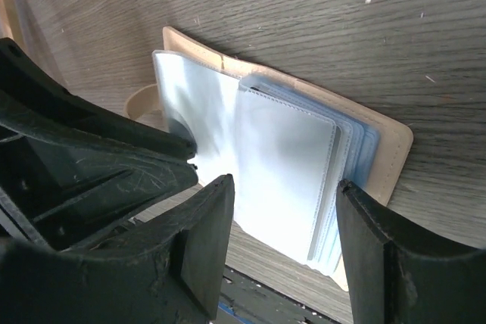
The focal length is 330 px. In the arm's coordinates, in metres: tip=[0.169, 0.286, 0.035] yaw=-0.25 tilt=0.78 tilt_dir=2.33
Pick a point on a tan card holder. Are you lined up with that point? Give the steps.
Tan card holder: pixel (395, 134)
Spot straight below the gripper: (303, 173)
Gap right in the image ≈ 0.038 m
Gap up in the image ≈ 0.029 m
Image right, in the arm's axes = (cos(yaw), sin(yaw)) = (cos(-0.25), sin(-0.25)) = (0.969, -0.247)
Image up, in the arm's axes = (-sin(yaw), cos(yaw)) = (0.247, 0.969)
Move = gap right × image right + gap up × image up = 0.038 × (0.969, -0.247) + 0.029 × (0.247, 0.969) = (0.044, 0.019) m
New position = tip + move = (0.169, 0.286) + (0.044, 0.019) = (0.213, 0.305) m
Length of the move = √(0.044² + 0.019²) = 0.048 m
Lined up (within 0.02 m)? 0.048 ≥ 0.02, so no
